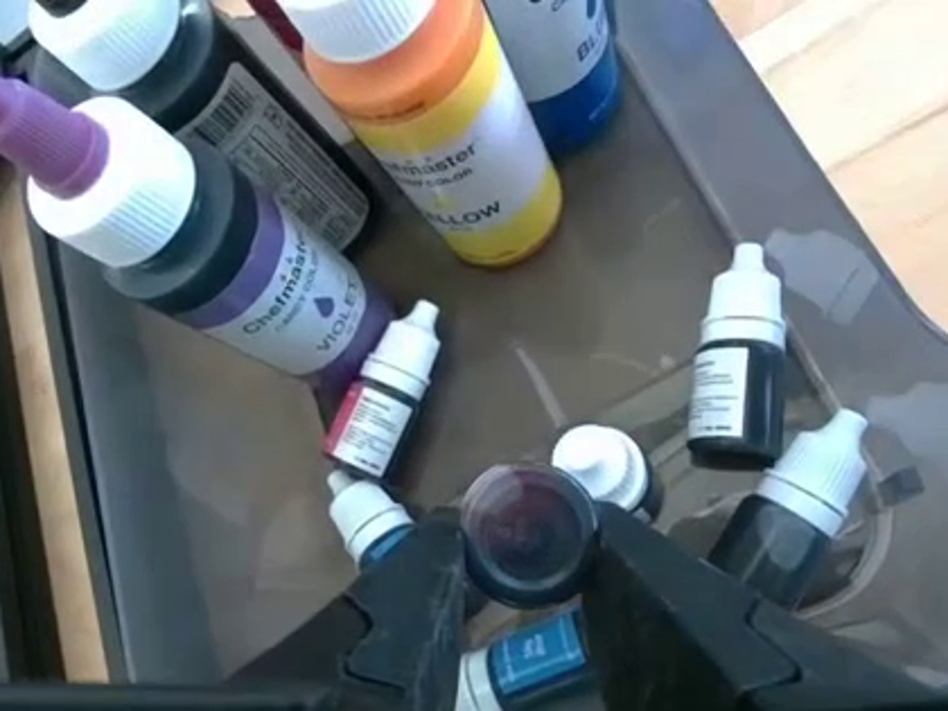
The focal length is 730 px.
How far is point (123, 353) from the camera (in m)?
0.250
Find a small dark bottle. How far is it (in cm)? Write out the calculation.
Pixel: (739, 362)
Edges: (734, 469), (741, 245)
Size in the image = √((741 - 734)² + (469 - 245)²) = 224 px
Physical size ≈ 5.1 cm
Distance = focal length · physical size / size in the image = 730 · 5.1 / 224 = 16.6 cm
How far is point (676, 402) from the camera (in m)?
0.179
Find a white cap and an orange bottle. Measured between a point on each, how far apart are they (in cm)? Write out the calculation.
White cap: pixel (118, 222), depth ≈ 13.1 cm
Orange bottle: pixel (409, 68), depth ≈ 13.2 cm
Offset across the image ≈ 5.9 cm
Depth offset = 13.2 - 13.1 = 0.1 cm
Distance = √(offset across the image² + depth offset²) = √(5.9² + 0.1²) = 5.9 cm
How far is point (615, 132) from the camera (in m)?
0.201
